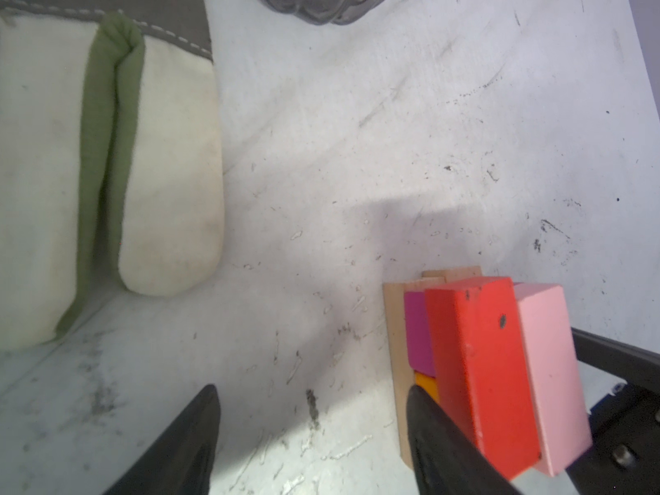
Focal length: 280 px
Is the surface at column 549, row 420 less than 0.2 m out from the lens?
Yes

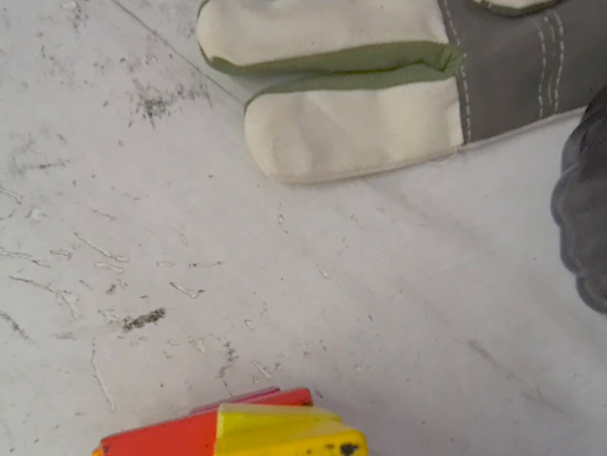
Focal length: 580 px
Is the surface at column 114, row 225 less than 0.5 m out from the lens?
Yes

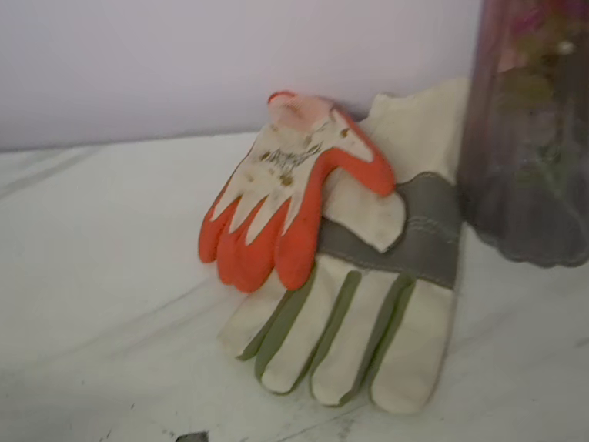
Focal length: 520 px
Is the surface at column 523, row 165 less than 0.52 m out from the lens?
Yes

